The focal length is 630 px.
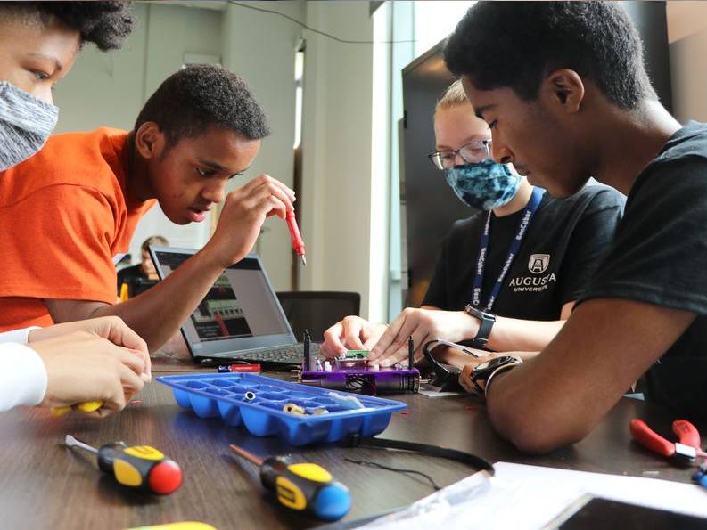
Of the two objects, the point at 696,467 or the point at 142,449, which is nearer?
the point at 142,449

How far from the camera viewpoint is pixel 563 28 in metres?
0.81

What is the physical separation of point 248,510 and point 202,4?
5321 mm

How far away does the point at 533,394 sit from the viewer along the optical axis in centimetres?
66

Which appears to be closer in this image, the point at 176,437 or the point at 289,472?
the point at 289,472

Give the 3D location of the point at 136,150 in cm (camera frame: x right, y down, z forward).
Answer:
(-52, -28, 149)

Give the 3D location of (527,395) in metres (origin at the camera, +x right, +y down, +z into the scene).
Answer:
(0.18, 0.14, 0.66)

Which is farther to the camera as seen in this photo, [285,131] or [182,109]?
[285,131]

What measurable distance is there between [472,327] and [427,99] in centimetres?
161

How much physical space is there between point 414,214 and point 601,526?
2.34 m

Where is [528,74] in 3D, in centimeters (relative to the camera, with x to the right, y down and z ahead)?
(23, -25, 83)

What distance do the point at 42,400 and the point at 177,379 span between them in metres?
0.22

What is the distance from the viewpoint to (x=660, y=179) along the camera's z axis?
0.69 m

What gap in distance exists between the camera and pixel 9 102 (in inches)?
31.6

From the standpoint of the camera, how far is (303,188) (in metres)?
4.37

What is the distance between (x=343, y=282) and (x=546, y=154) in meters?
3.15

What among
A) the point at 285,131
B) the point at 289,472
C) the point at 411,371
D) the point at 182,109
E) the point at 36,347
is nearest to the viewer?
the point at 289,472

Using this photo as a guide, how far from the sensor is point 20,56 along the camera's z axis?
0.79m

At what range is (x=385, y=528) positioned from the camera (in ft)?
1.40

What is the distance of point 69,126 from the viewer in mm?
4920

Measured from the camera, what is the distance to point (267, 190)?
1305 mm

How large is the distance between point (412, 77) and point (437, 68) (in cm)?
24

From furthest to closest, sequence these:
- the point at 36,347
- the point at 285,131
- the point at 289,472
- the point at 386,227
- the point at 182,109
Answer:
1. the point at 285,131
2. the point at 386,227
3. the point at 182,109
4. the point at 36,347
5. the point at 289,472
